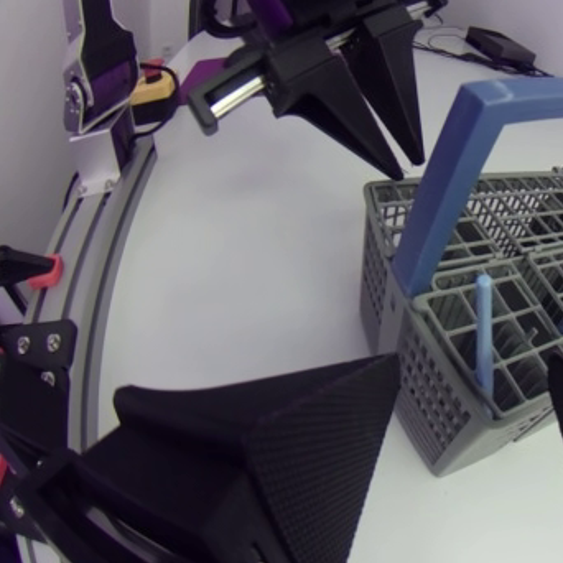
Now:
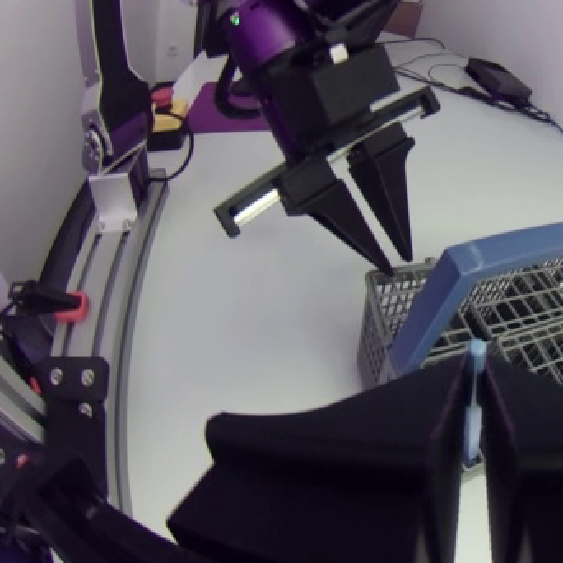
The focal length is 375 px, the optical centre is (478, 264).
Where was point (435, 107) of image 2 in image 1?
[442, 3]
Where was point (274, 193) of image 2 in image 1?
[259, 79]
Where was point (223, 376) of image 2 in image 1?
[202, 334]
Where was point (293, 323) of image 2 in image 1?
[285, 273]
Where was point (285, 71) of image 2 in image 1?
out of view
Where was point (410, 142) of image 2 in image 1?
[412, 26]
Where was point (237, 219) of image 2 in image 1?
[215, 109]
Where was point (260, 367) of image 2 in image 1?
[246, 323]
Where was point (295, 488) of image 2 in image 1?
on the gripper
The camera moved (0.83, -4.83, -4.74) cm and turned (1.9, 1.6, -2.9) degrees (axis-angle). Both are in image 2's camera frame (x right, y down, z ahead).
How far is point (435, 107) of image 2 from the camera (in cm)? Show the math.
In image 1: (442, 3)
Lens distortion: too large to triangulate
Depth ≈ 24.6 cm
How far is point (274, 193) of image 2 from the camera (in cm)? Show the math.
In image 1: (259, 79)
Lens distortion: too large to triangulate
Depth ≈ 18.9 cm
